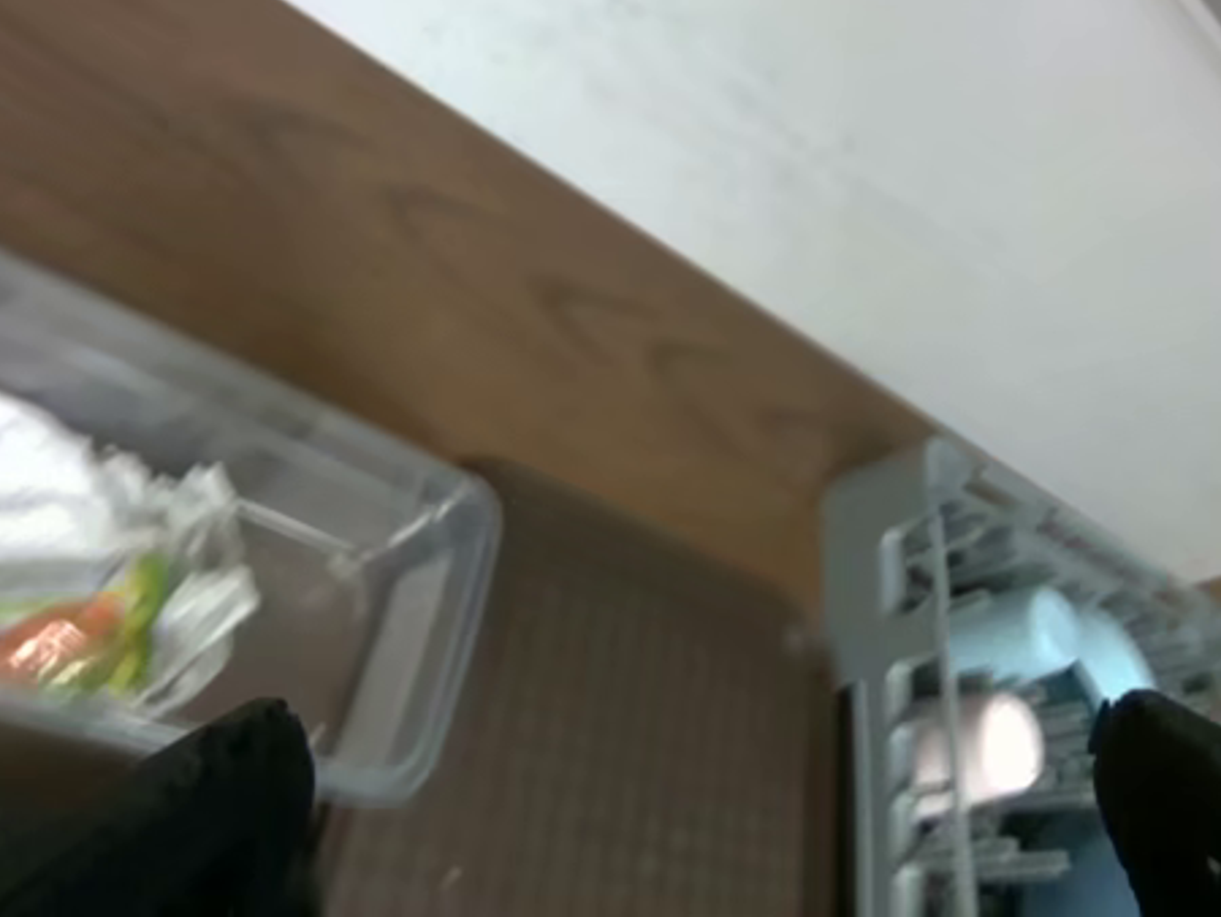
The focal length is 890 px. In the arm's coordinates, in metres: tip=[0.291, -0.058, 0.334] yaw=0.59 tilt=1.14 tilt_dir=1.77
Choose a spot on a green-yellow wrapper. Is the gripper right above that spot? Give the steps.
Green-yellow wrapper: pixel (71, 647)
Going straight down, the gripper lands at: (94, 887)
Offset right in the picture ≈ -0.038 m
Offset up in the picture ≈ 0.071 m
Picture right, in the arm's axes = (cos(yaw), sin(yaw)) = (cos(0.59), sin(0.59)) = (0.831, 0.556)
Picture up, in the arm's axes = (-sin(yaw), cos(yaw)) = (-0.556, 0.831)
Move = offset right × picture right + offset up × picture up = -0.038 × (0.831, 0.556) + 0.071 × (-0.556, 0.831) = (-0.071, 0.038) m
New position = tip + move = (0.291, -0.058) + (-0.071, 0.038) = (0.220, -0.020) m
Length of the move = √((-0.071)² + 0.038²) = 0.081 m
Lined up (within 0.02 m)? 0.081 ≥ 0.02, so no
